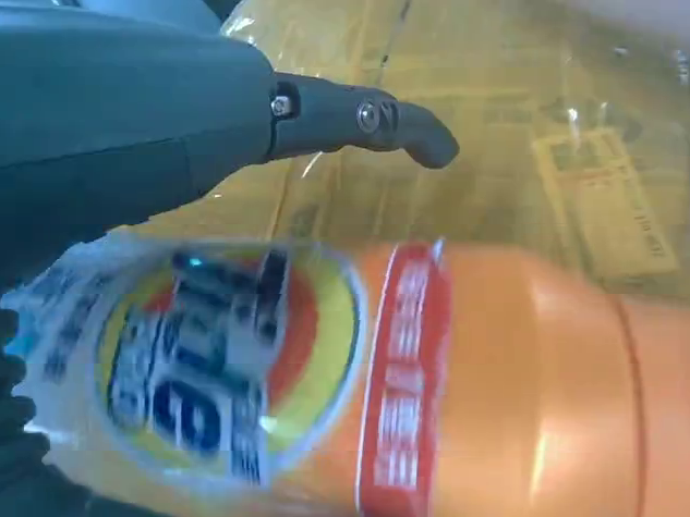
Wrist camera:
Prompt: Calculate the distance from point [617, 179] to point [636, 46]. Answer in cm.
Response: 9.3 cm

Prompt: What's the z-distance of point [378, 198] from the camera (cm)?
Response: 20.6 cm

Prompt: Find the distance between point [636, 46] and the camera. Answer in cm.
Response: 22.8 cm

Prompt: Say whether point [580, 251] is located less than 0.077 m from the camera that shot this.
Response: Nope

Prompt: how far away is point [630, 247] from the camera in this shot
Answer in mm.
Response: 164 mm

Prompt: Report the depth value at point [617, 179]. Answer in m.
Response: 0.183 m

